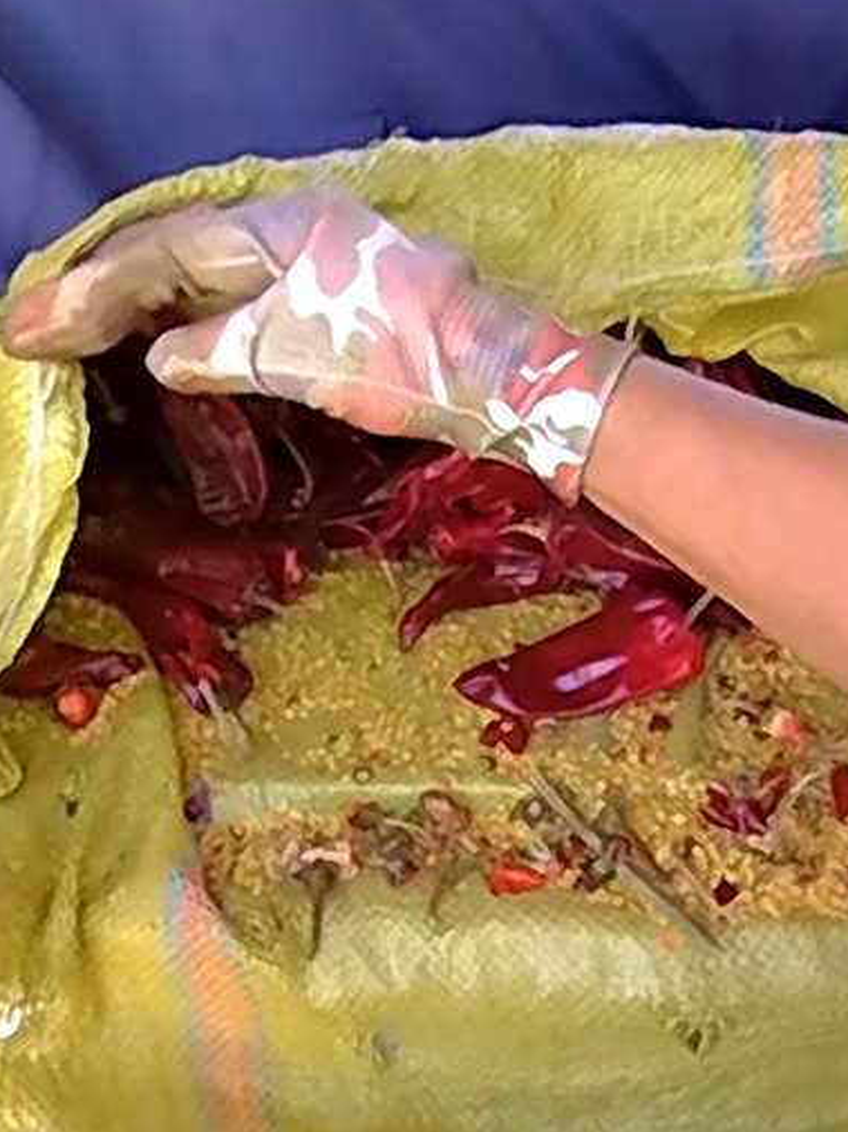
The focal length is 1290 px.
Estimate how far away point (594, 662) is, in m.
0.49
